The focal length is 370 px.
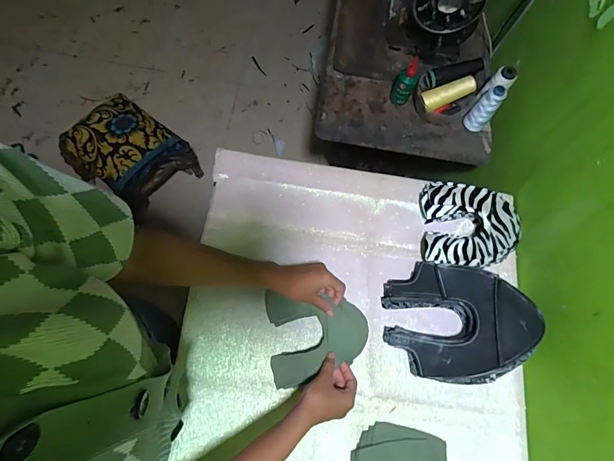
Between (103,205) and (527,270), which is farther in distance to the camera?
(527,270)

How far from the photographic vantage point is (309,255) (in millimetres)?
718

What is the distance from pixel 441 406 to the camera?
0.635 m

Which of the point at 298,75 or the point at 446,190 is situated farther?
the point at 298,75

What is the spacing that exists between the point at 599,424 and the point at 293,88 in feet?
5.553

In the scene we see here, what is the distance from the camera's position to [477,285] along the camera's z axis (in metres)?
0.637

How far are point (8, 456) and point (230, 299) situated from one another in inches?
18.34

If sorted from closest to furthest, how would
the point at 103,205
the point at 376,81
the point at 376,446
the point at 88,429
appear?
the point at 88,429
the point at 103,205
the point at 376,446
the point at 376,81

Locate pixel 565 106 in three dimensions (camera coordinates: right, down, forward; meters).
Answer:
(0.479, -0.231, 0.694)

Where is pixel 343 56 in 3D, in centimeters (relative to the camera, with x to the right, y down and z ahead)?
(8.3, -39.9, 86.1)

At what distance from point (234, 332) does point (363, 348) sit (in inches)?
8.95

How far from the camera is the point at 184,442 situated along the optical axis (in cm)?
58.6

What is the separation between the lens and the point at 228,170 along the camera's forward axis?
0.755m

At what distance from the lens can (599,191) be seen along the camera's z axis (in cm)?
56.1

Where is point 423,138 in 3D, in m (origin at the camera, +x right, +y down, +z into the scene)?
(0.259, -0.205, 0.836)

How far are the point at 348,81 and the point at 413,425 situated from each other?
0.716m

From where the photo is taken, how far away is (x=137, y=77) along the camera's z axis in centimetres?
176.9

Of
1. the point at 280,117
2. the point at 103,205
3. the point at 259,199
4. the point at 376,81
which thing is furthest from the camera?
the point at 280,117

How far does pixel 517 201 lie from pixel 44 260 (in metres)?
0.787

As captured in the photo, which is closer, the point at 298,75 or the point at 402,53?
the point at 402,53

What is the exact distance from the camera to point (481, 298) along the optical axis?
0.628m

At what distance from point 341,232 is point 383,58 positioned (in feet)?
1.443

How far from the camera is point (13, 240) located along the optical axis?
0.227 metres
